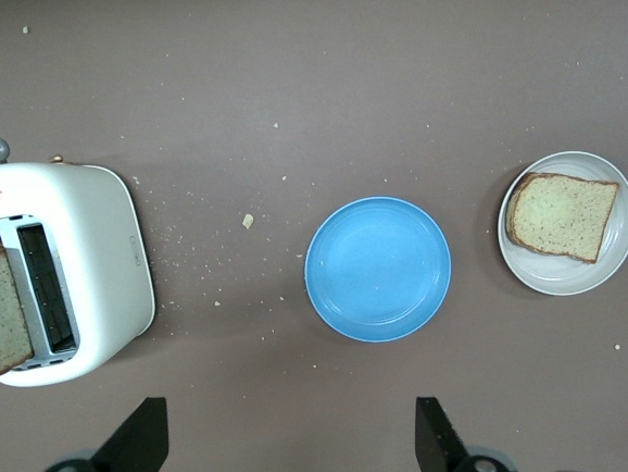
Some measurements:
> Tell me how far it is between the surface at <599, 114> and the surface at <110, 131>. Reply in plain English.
The distance is about 26.3 in.
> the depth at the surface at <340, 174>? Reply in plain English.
I'd estimate 22.7 in.
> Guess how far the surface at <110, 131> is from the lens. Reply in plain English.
That's 21.9 in.
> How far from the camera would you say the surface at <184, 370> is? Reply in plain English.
I'd estimate 23.3 in.
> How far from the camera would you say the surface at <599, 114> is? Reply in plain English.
Looks like 23.0 in.
